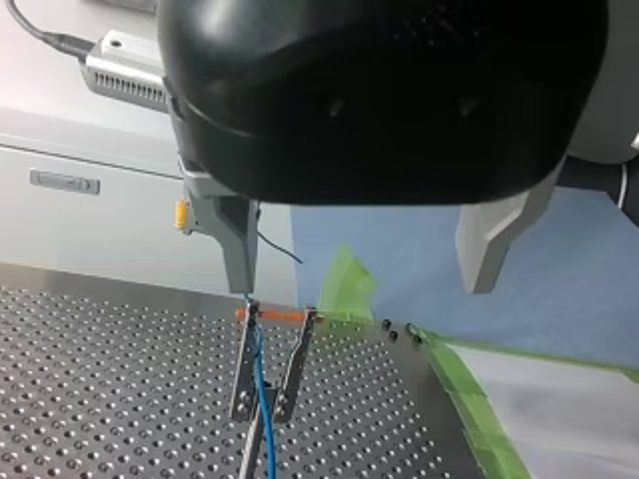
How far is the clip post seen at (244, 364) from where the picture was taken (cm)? 28.9 cm.
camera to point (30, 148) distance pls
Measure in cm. Looks like 106.4 cm.
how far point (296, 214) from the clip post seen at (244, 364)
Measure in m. They're about 0.766 m apart.
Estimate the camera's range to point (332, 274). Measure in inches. The depth is 29.4 in.
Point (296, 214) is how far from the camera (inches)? Approximately 41.3 in.
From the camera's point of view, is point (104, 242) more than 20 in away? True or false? True.
